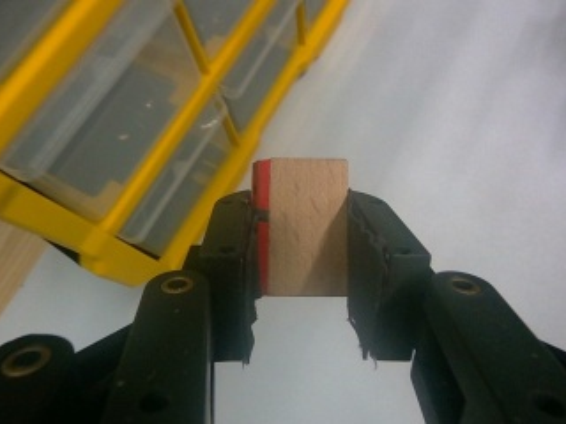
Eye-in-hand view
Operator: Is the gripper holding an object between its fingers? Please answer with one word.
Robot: Yes
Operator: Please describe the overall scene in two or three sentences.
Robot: A black two-fingered gripper holds a small wooden block with a red side above a pale, whitish surface. To the upper left is a yellow-framed container with clear compartments, and a strip of wood-coloured material is visible at the left edge.
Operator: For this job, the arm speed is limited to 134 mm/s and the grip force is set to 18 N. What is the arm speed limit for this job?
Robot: The arm speed limit is 134 mm/s.
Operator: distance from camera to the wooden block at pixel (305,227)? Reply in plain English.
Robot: The picture puts the wooden block at pixel (305,227) at a depth of 87 millimeters.
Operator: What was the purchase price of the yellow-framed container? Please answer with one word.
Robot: Unknown
